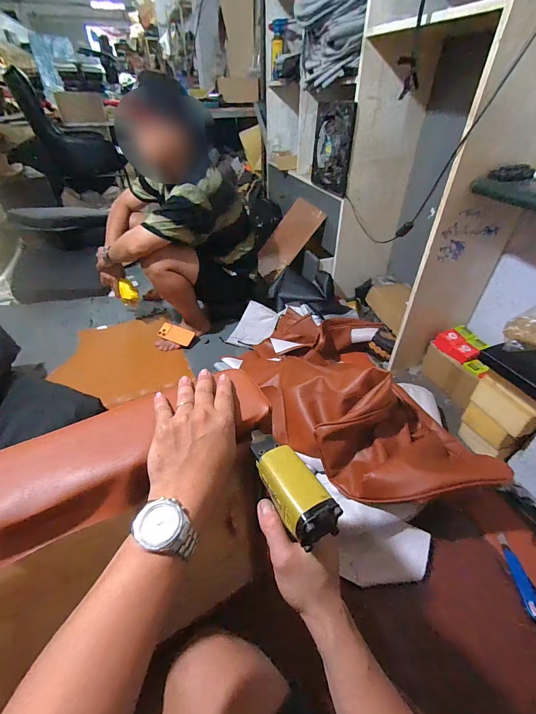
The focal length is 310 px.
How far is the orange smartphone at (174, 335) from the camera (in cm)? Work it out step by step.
Edges: (160, 327), (193, 341)
Physical span across the line of sight ≈ 15.2 cm
Apparent span = √((193 − 160)² + (341 − 327)²) = 36 px
Depth = focal length × physical span ÷ apparent span = 310 × 15.2 ÷ 36 = 130.9 cm
